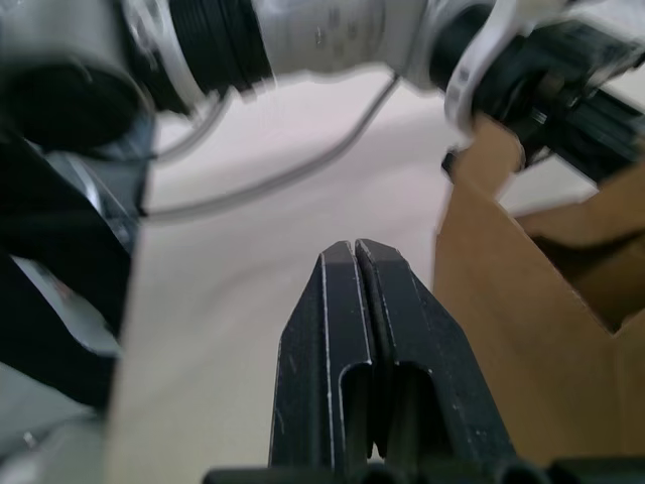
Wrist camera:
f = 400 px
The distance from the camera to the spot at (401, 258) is 7.9 centimetres.
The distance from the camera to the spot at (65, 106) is 17.7 centimetres.
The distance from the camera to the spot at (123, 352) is 27.1 centimetres.
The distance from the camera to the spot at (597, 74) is 15.1 centimetres.
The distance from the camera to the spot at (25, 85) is 16.7 centimetres.
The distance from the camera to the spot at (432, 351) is 6.1 centimetres.
